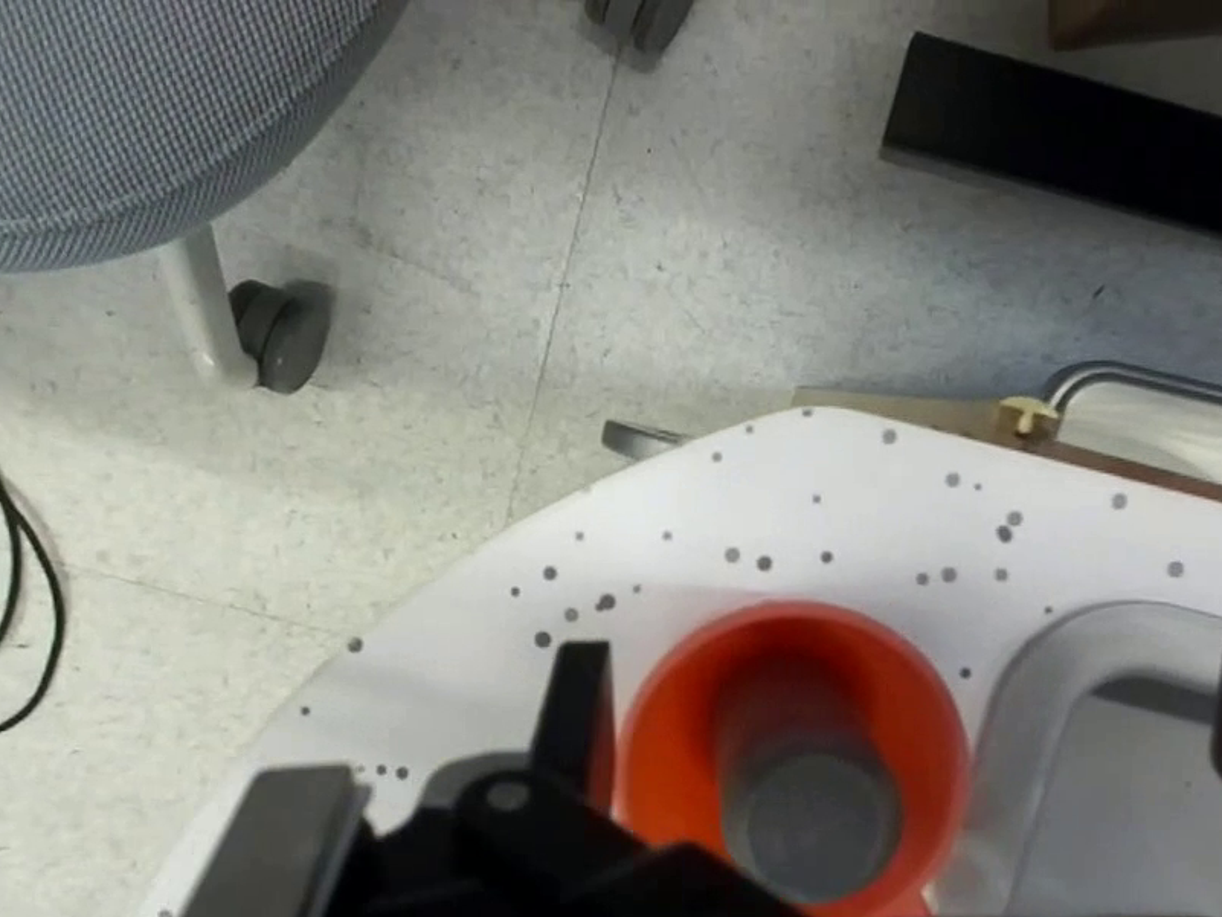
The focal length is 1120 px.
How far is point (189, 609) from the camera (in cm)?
77.9
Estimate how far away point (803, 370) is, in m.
0.760
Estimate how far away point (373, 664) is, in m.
0.218
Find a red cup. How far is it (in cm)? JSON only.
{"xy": [795, 704], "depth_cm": 17.6}
